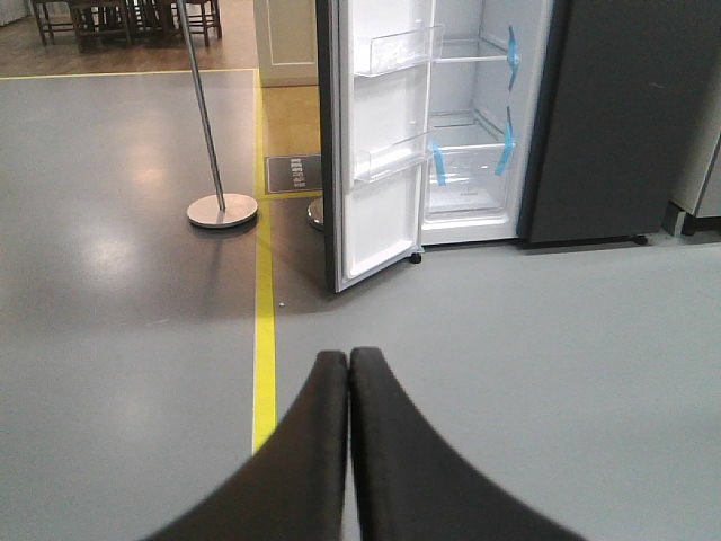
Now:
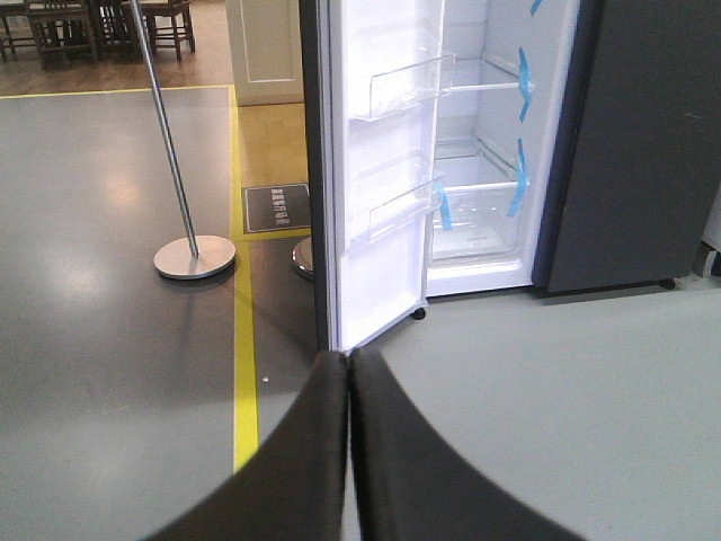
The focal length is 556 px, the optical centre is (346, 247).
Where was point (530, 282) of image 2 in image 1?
[515, 235]
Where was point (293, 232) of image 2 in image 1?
[308, 193]
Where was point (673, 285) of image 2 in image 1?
[644, 241]
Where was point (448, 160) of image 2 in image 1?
[446, 128]
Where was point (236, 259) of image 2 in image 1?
[258, 214]
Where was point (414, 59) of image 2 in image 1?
[409, 27]
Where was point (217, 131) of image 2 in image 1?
[242, 108]
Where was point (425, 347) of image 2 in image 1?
[418, 283]
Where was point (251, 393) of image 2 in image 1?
[270, 313]
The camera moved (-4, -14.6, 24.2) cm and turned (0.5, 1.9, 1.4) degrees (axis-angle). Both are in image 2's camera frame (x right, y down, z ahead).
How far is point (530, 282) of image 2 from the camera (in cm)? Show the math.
Same point in image 1: (515, 235)
Lens distortion: small
With the camera's turn undone = (515, 235) rotated by (-0.5, -1.9, -1.4) degrees = (495, 236)
Parallax in y = 236 − 282 = -46 px
Pixels from centre = 236 − 247 = -11 px
Depth = (focal length × move down − pixels from centre × move ahead) ÷ parallax = (556 × (-14.6) − (-11) × 24.2) ÷ (-46) = (-8117.6 − (-266.2)) ÷ (-46) = -7851.4 ÷ (-46) = 170.7 cm
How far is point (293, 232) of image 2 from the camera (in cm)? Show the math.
Same point in image 1: (308, 193)
Lens distortion: small
With the camera's turn undone = (308, 193) rotated by (-0.5, -1.9, -1.4) degrees = (288, 199)
Parallax in y = 199 − 232 = -33 px
Pixels from centre = 199 − 247 = -48 px
Depth = (focal length × move down − pixels from centre × move ahead) ÷ parallax = (556 × (-14.6) − (-48) × 24.2) ÷ (-33) = (-8117.6 − (-1161.6)) ÷ (-33) = -6956 ÷ (-33) = 210.8 cm
